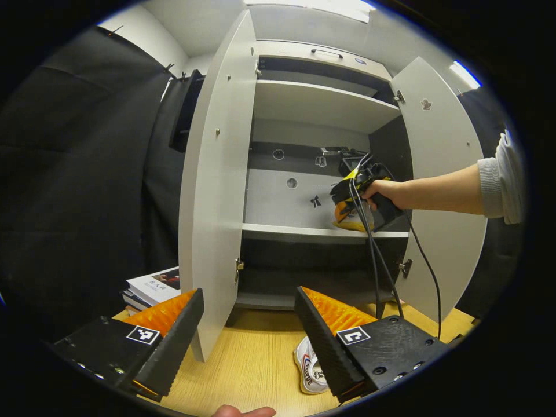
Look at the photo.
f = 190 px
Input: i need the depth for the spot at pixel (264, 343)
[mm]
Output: Approx. 325mm
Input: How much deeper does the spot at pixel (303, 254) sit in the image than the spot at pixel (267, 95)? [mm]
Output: Approx. 143mm
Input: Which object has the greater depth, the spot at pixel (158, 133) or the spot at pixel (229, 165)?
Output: The spot at pixel (158, 133)
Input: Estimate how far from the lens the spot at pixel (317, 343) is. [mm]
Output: Approx. 80mm
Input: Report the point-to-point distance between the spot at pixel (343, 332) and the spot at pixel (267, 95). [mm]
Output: Approx. 608mm
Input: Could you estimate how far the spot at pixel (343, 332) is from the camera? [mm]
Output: Approx. 71mm
